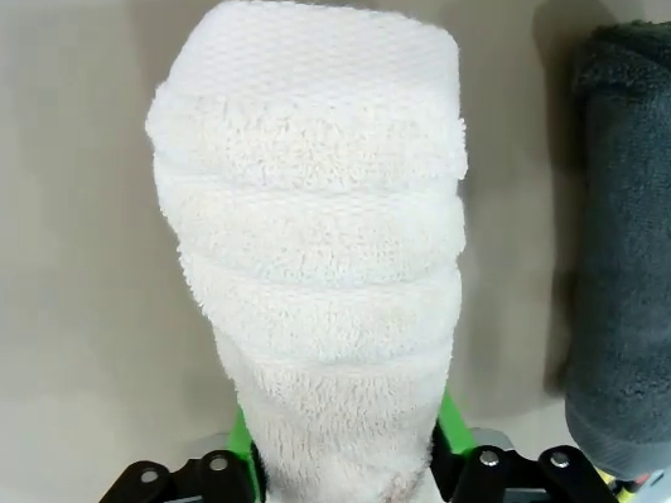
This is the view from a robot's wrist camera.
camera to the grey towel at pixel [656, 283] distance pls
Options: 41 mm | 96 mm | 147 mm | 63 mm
147 mm

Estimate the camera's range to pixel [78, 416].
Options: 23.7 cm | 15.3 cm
15.3 cm

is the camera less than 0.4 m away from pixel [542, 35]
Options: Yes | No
Yes

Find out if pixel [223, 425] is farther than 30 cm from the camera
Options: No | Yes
No

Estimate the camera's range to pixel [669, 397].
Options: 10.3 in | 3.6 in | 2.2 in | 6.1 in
6.1 in

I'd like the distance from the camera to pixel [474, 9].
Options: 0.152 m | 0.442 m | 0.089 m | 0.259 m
0.152 m

